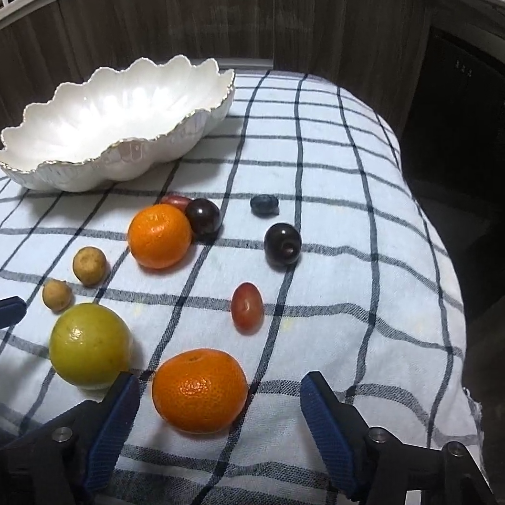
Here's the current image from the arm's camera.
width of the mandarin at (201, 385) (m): 0.045
